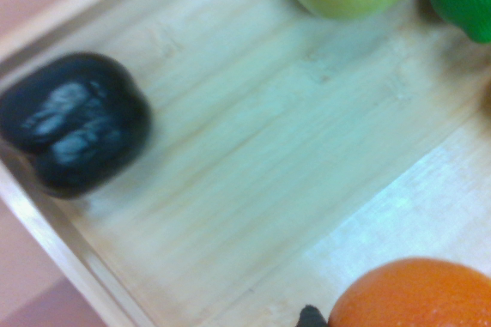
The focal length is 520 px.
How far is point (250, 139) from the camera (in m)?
0.267
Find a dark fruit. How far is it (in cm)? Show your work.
Pixel: (73, 122)
Endpoints: (26, 154), (131, 80)
Span in pixels = √((131 - 26)² + (154 - 80)²) = 128 px
Physical span ≈ 5.3 cm
Distance from the camera = focal length × physical span / span in pixels = 520 × 5.3 / 128 = 21.5 cm
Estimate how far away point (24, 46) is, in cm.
24.3
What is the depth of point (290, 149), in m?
0.271
